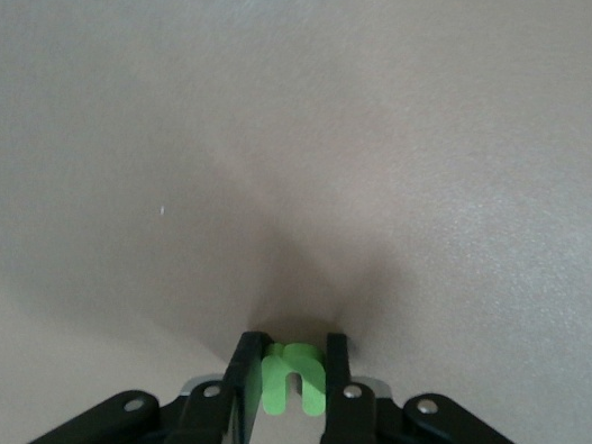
Distance (pixel (87, 279), the bright green letter located at (275, 380))	7.7 cm
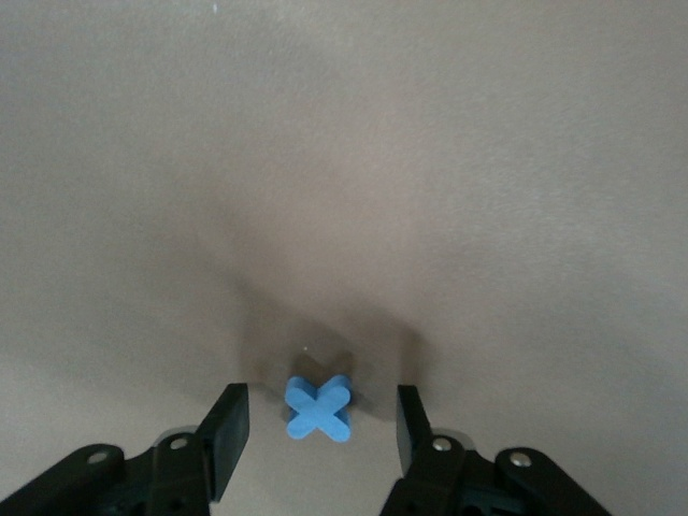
Distance (pixel (428, 178), the small blue x-shaped letter located at (319, 409))	8.9 cm
